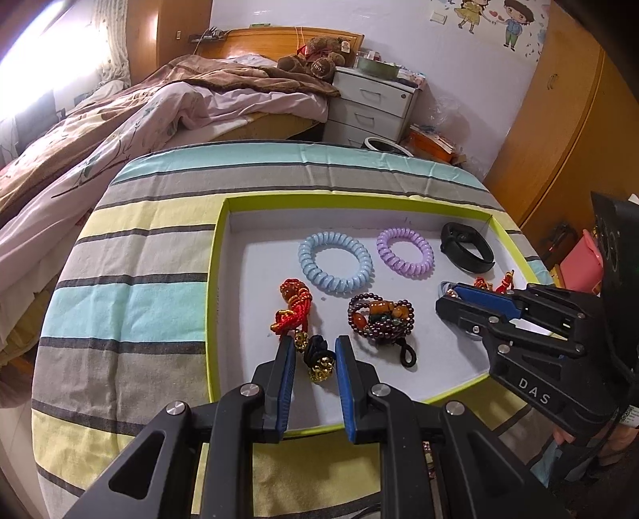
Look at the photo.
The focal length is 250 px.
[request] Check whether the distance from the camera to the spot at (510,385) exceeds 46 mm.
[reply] yep
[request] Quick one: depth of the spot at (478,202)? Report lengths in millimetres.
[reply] 299
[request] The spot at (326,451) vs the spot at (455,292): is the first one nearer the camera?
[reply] yep
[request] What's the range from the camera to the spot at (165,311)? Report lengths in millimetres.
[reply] 133
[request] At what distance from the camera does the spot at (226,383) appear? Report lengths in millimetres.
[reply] 108
